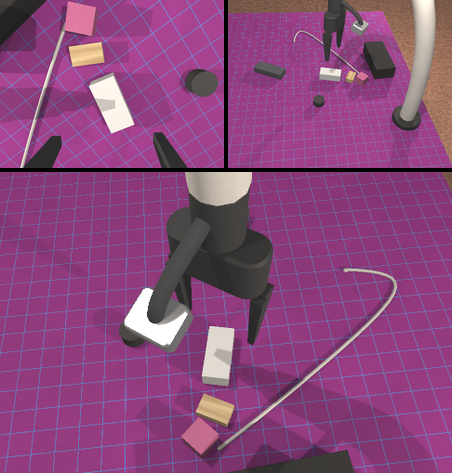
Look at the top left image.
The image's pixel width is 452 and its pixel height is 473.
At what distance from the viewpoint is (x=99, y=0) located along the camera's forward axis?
21.9 cm

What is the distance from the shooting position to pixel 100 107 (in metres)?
0.226

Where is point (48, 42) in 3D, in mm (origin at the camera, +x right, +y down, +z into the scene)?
(-88, -58, 232)

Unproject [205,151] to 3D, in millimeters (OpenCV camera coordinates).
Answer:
(156, 112, 273)

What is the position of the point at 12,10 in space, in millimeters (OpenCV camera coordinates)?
(-109, -80, 185)

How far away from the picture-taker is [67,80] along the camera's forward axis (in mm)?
245

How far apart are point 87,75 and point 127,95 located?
66 millimetres

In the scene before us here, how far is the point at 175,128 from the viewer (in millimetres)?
263

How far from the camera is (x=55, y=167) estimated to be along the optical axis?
0.280 meters

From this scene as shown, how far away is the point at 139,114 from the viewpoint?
0.844 ft

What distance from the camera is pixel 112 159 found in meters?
0.277

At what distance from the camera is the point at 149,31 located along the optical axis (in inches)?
8.98

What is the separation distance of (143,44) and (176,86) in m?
0.081

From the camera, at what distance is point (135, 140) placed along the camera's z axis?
26.8 centimetres
